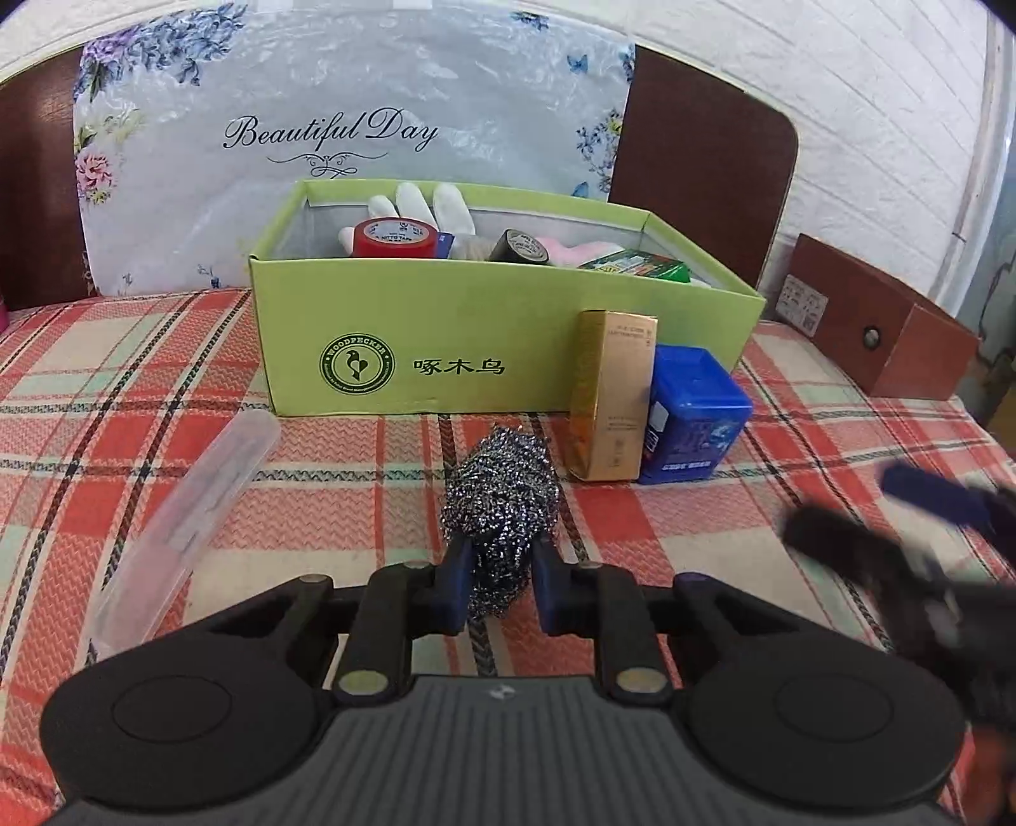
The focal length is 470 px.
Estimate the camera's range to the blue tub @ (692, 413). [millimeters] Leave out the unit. 209
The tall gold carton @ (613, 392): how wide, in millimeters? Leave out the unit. 39
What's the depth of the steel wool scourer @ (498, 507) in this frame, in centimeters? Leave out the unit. 15.6
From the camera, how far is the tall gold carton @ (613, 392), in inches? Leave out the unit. 8.4
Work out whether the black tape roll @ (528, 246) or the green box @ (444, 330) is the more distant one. black tape roll
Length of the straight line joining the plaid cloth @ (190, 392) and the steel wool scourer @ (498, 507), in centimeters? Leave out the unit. 19.7
